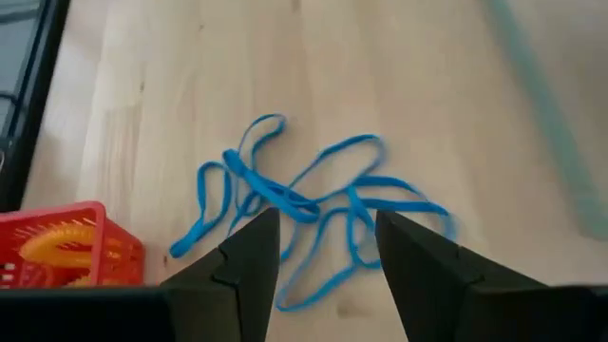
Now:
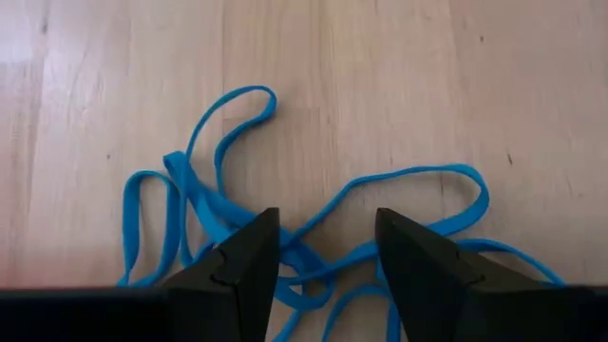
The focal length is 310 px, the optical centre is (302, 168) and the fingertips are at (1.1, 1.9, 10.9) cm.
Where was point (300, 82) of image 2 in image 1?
[296, 114]
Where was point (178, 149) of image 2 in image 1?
[231, 147]
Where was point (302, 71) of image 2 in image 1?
[297, 108]
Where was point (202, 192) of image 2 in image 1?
[246, 170]
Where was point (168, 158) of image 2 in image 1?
[225, 152]
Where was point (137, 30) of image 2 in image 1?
[201, 87]
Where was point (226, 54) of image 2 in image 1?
[255, 99]
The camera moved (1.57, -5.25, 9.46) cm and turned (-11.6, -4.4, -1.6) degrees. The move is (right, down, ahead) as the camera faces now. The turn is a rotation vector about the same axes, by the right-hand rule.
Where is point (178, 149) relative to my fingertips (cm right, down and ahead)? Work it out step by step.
In image 1: (231, 147)
Lens distortion: small
With the camera's turn undone = (231, 147) rotated by (11.6, 4.4, 1.6) degrees = (255, 81)
Shift in x = 255 − 178 = 77 px
Pixels from centre = 255 − 302 = -47 px
Depth = (focal length × move right − pixels from centre × move ahead) / shift = (310 × 1.57 − (-47) × 9.46) / 77 = (486.7 − (-444.62)) / 77 = 931.32 / 77 = 12.1 cm
Right of the camera = (x − centre x) × depth / focal length = (178 − 302) × 12.1 / 310 = -4.8 cm
Down from the camera = (y − centre y) × depth / focal length = (149 − 168) × 12.1 / 310 = -0.7 cm
From the fingertips = (right, down, depth) − fingertips = (-4.8, -0.7, 12.1) − (1.1, 1.9, 10.9) = (-5.9, -2.6, 1.2) cm
Between the fingers? no
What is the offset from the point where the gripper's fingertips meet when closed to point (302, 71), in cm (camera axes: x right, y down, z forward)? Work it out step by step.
In image 1: (297, 108)
Lens distortion: small
With the camera's turn undone = (297, 108) rotated by (11.6, 4.4, 1.6) degrees = (324, 39)
Shift in y = 39 − 71 = -32 px
Pixels from centre = 39 − 168 = -129 px
Depth = (focal length × move down − pixels from centre × move ahead) / shift = (310 × (-5.25) − (-129) × 9.46) / (-32) = (-1627.5 − (-1220.34)) / (-32) = -407.16 / (-32) = 12.7 cm
Right of the camera = (x − centre x) × depth / focal length = (302 − 302) × 12.7 / 310 = 0.0 cm
Down from the camera = (y − centre y) × depth / focal length = (71 − 168) × 12.7 / 310 = -4.0 cm
From the fingertips = (right, down, depth) − fingertips = (0.0, -4.0, 12.7) − (1.1, 1.9, 10.9) = (-1.1, -5.9, 1.8) cm
Between the fingers? no
